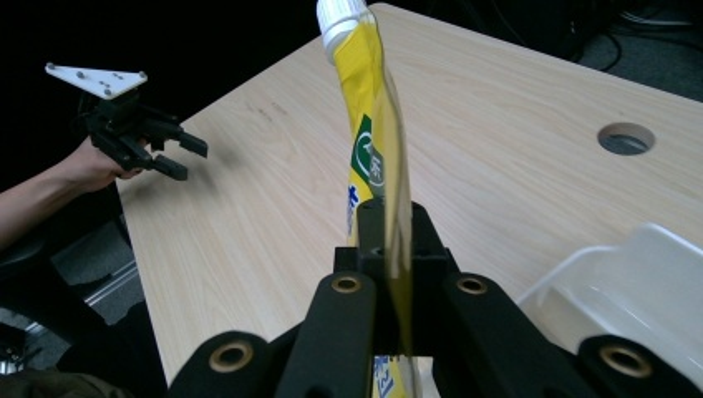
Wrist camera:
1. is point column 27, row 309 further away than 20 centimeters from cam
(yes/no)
Yes
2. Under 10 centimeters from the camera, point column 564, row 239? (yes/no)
No
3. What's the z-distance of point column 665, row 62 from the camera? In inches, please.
About 49.7 inches from the camera.
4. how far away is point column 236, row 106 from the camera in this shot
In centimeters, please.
Approximately 63.3 centimeters.
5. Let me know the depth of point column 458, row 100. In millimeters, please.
Roughly 482 millimeters.
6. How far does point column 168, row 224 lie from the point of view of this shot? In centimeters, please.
The camera is 49.9 centimeters from point column 168, row 224.
